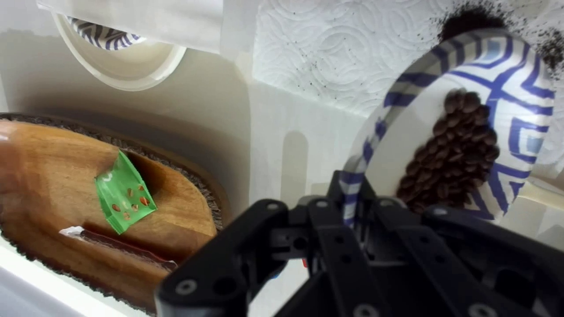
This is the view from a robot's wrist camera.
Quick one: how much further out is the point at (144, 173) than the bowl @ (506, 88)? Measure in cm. 23.5
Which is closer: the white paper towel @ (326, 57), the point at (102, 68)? white paper towel @ (326, 57)
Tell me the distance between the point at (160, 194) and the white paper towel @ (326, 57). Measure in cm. 27.6
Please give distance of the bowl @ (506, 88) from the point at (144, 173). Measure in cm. 39.4
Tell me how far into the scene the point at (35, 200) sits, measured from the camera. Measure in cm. 54.0
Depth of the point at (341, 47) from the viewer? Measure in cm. 29.4
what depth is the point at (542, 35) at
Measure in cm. 23.5
